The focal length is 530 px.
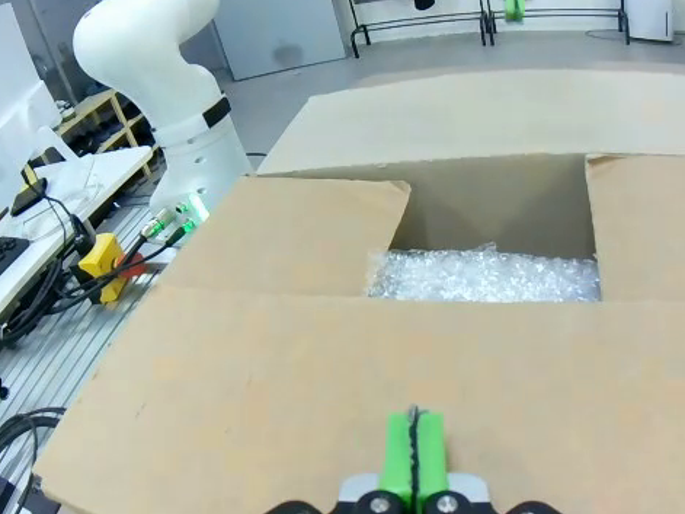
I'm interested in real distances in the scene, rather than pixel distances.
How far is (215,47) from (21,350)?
3.467 meters

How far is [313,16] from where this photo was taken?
11.327ft

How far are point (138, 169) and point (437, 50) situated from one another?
2700mm

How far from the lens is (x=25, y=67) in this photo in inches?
38.35

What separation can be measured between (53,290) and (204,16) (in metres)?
0.446

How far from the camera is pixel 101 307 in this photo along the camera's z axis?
2.427ft

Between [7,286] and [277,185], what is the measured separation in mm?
662

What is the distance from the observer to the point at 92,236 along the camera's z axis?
77.4cm

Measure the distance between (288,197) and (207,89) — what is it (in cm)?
42.5

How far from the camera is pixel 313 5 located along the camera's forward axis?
339.6cm

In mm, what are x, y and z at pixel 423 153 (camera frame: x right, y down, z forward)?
(48, -62, 307)

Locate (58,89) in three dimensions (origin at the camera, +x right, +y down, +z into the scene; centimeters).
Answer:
(-158.1, -95.5, 257.0)

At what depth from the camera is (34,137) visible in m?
0.879

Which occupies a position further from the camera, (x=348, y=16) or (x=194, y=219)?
(x=348, y=16)

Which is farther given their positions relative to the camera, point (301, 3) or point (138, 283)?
point (301, 3)

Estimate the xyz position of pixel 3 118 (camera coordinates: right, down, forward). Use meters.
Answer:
(-0.628, -0.267, 0.820)

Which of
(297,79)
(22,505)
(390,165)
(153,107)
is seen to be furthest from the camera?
(297,79)

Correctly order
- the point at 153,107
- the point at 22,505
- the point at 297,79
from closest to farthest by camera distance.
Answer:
the point at 22,505, the point at 153,107, the point at 297,79

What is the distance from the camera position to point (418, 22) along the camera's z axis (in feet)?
11.630

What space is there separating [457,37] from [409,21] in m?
0.424

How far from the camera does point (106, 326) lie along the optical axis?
698mm

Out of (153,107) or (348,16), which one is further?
(348,16)

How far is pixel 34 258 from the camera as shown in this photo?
2.560 ft
